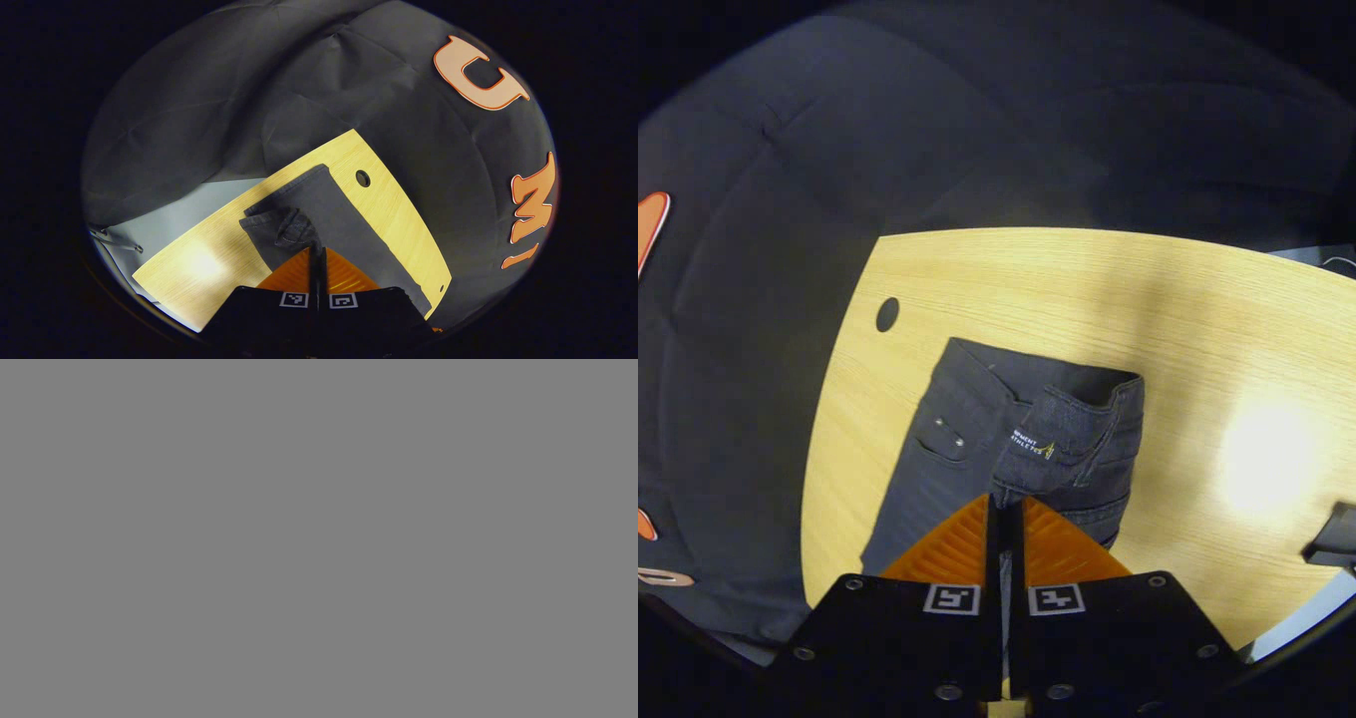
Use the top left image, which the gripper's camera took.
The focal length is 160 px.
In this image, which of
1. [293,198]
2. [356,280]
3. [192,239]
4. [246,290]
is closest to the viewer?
[246,290]

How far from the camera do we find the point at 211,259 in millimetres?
177

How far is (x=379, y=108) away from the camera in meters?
0.48

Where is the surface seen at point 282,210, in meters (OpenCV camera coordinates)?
(-0.060, 0.052, 0.259)

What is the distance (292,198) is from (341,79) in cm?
50.3

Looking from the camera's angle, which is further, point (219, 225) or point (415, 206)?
point (415, 206)

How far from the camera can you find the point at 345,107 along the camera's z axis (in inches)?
21.37

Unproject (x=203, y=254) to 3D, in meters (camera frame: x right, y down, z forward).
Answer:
(-0.177, 0.124, 0.173)

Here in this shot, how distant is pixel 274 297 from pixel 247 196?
8.92 inches

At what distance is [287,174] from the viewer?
328mm

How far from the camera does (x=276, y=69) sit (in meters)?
0.38

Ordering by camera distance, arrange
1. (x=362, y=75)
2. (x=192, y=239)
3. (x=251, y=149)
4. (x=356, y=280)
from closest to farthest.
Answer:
(x=356, y=280), (x=192, y=239), (x=362, y=75), (x=251, y=149)

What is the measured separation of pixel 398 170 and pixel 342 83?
1.371 feet

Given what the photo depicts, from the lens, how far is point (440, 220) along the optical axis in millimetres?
469

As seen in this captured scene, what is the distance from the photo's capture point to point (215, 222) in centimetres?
20.8

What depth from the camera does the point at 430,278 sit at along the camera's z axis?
17.11 inches

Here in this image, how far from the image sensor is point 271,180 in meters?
0.30

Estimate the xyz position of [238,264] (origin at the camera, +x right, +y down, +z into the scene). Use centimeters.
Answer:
(-12.5, 14.5, 19.8)

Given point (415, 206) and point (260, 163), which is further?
point (260, 163)

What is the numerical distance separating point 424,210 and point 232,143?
2.975ft

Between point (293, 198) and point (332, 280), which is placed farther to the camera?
point (293, 198)

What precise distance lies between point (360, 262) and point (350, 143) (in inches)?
15.61

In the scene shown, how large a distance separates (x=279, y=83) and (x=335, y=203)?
505 millimetres
